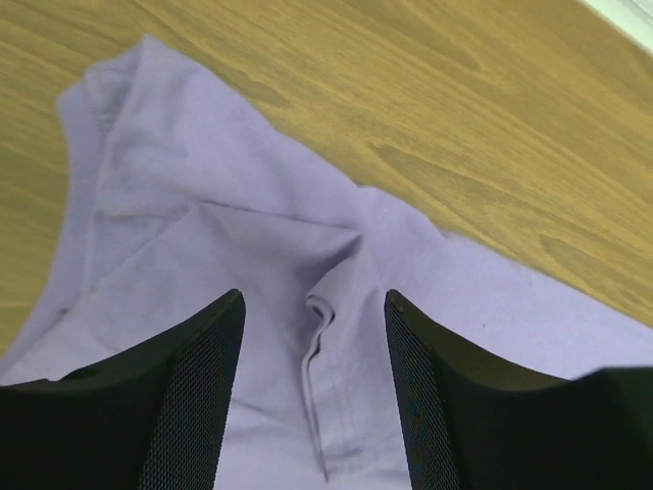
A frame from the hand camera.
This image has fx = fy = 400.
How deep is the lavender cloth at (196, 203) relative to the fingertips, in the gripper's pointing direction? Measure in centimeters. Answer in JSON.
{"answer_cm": 7.1}
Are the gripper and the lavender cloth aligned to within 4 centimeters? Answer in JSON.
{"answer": false}
